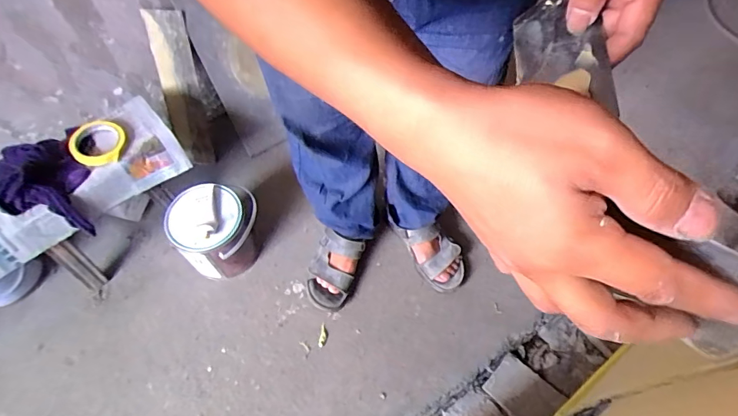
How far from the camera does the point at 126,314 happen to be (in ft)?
3.042

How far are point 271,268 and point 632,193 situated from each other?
2.892ft

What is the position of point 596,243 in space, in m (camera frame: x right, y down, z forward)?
(0.088, 0.014, 0.167)

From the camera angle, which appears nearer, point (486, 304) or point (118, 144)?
point (118, 144)

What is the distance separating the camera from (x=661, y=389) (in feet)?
0.815

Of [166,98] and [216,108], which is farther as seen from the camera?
[216,108]

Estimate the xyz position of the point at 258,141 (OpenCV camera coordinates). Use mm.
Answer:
(-288, -172, 1122)

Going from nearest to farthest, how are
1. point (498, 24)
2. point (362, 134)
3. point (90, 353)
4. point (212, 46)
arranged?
point (498, 24), point (362, 134), point (90, 353), point (212, 46)

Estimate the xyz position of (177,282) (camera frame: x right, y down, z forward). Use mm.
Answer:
(-425, 165, 958)

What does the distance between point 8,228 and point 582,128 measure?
93.2 centimetres

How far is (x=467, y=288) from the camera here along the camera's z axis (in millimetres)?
971

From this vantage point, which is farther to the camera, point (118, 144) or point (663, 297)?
point (118, 144)

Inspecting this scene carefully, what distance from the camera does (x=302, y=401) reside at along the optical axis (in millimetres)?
843

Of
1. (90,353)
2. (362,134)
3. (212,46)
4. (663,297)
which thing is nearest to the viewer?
(663,297)

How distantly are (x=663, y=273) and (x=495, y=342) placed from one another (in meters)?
0.795

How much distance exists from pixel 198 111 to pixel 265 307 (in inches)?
19.96

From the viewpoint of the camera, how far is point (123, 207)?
0.977m

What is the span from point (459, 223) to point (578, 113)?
0.925 metres

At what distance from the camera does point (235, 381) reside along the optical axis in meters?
0.871

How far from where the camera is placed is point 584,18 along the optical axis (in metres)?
0.314

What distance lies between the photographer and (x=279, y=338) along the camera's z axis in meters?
0.919

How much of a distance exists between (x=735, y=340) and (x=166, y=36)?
3.428 feet

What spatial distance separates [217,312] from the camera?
951mm
